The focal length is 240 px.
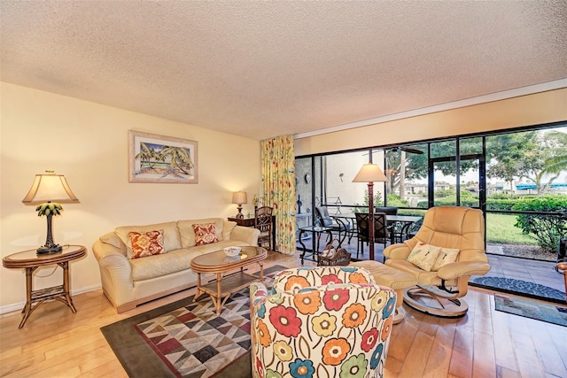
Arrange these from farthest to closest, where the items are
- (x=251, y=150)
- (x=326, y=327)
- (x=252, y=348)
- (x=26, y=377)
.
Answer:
(x=251, y=150) → (x=26, y=377) → (x=252, y=348) → (x=326, y=327)

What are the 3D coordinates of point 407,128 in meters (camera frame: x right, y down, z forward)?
(2.08, -1.01, 3.96)

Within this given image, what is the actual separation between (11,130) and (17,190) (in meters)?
0.70

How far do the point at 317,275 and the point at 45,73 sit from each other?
338cm

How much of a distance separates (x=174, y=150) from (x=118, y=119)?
35.5 inches

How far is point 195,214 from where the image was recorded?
14.7ft

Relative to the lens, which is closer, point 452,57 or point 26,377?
point 26,377

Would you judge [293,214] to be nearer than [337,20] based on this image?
No

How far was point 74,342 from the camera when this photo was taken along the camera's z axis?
214 cm

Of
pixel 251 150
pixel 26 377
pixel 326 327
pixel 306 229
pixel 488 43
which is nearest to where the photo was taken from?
pixel 326 327

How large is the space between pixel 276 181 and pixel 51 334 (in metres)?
4.09

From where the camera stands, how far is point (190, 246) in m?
3.76

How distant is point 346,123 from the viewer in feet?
14.8

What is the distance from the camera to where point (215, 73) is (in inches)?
98.7

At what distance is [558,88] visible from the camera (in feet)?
9.37

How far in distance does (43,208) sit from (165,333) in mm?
1955

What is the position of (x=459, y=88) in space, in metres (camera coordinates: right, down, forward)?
(2.20, -1.27, 2.96)

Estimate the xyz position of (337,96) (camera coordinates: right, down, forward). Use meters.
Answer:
(0.72, -1.24, 3.19)

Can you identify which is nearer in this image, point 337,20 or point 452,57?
point 337,20

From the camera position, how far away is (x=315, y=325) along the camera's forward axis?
1.07 m

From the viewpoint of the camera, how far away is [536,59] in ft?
7.70

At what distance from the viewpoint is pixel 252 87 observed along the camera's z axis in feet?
9.36

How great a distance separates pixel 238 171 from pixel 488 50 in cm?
436
